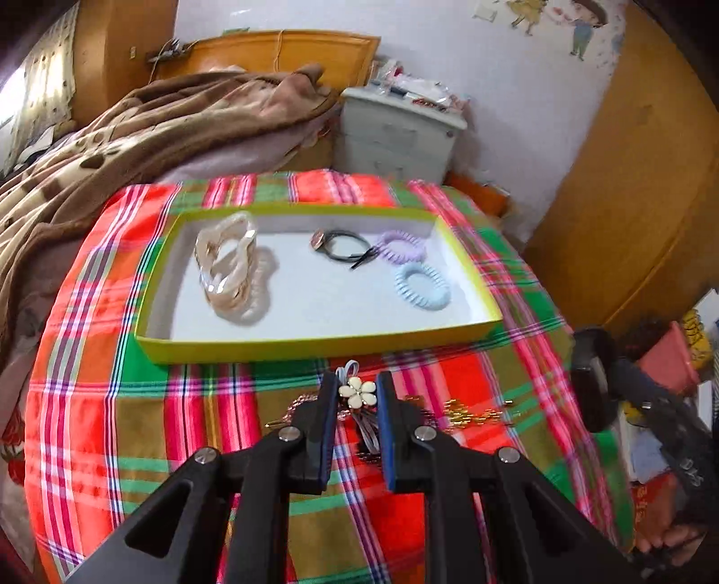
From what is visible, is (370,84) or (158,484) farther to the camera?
(370,84)

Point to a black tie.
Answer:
(346, 247)

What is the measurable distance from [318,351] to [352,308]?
59 mm

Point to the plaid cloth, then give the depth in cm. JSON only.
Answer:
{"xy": [148, 431], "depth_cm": 13.1}

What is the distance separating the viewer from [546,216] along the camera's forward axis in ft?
3.65

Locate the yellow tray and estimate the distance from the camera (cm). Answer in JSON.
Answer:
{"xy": [314, 346], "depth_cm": 17.3}

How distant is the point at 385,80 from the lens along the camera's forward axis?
67.4cm

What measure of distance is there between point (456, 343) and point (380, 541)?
6.59 inches

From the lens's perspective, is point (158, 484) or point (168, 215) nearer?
point (158, 484)

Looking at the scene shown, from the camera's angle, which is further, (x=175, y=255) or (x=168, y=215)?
(x=168, y=215)

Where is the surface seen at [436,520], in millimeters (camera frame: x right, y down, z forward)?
(18, 48, 47)

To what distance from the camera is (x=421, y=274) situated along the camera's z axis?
26.8 cm

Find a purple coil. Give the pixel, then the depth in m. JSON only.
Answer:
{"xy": [399, 245], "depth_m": 0.292}

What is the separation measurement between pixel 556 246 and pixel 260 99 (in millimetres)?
1339

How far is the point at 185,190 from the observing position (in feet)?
0.94

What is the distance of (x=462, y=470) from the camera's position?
6.1 centimetres

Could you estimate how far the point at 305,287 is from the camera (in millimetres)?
231

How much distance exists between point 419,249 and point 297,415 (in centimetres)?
23.7

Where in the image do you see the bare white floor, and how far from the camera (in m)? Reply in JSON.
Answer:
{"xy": [324, 292], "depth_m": 0.231}

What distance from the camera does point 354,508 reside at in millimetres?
135

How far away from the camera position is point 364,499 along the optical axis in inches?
5.48

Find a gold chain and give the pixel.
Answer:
(458,414)

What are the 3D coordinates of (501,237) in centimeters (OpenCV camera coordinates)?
(21.6, -10.6, 36.1)
